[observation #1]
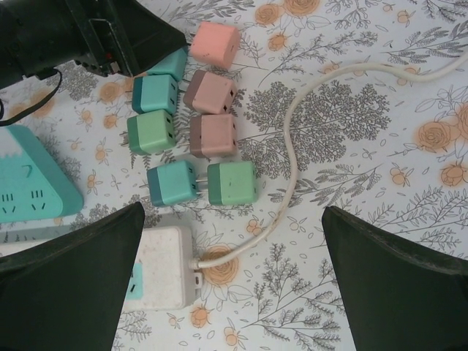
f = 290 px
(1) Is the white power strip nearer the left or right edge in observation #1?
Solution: Left.
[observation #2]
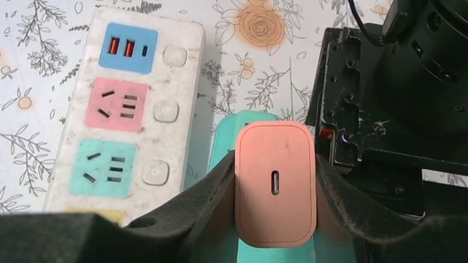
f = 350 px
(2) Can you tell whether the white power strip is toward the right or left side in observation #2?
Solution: Left.
